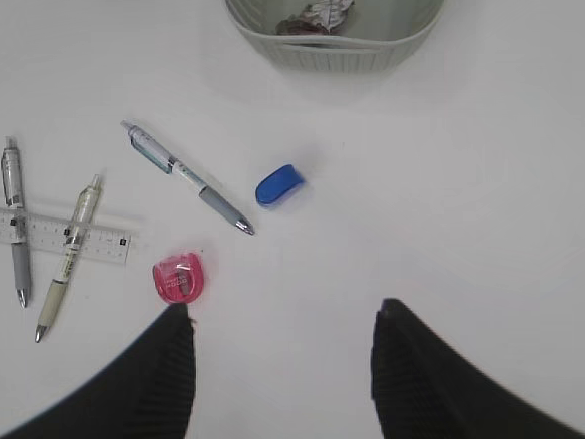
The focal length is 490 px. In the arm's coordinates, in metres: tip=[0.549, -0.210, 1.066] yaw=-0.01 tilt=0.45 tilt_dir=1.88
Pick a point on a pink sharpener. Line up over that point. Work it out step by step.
Pink sharpener: at (177, 273)
Spot straight below the gripper: (326, 241)
Error right in the picture ≈ -0.121 m
Error up in the picture ≈ -0.024 m
Picture right, in the arm's axes = (cos(yaw), sin(yaw)) = (cos(-0.01), sin(-0.01)) = (1.000, -0.010)
Picture up, in the arm's axes = (-sin(yaw), cos(yaw)) = (0.010, 1.000)
Move = error right × picture right + error up × picture up = -0.121 × (1.000, -0.010) + (-0.024) × (0.010, 1.000) = (-0.121, -0.023) m
New position = tip + move = (0.549, -0.210) + (-0.121, -0.023) = (0.428, -0.233) m
Length of the move = √((-0.121)² + (-0.023)²) = 0.123 m
Lined up before moving (within 0.02 m)? 0.123 ≥ 0.02, so no
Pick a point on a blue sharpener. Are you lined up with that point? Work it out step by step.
Blue sharpener: at (275, 185)
Spot straight below the gripper: (326, 241)
Error right in the picture ≈ -0.037 m
Error up in the picture ≈ 0.046 m
Picture right, in the arm's axes = (cos(yaw), sin(yaw)) = (cos(-0.01), sin(-0.01)) = (1.000, -0.010)
Picture up, in the arm's axes = (-sin(yaw), cos(yaw)) = (0.010, 1.000)
Move = error right × picture right + error up × picture up = -0.037 × (1.000, -0.010) + 0.046 × (0.010, 1.000) = (-0.037, 0.046) m
New position = tip + move = (0.549, -0.210) + (-0.037, 0.046) = (0.512, -0.164) m
Length of the move = √((-0.037)² + 0.046²) = 0.059 m
Lined up (within 0.02 m)? 0.059 ≥ 0.02, so no
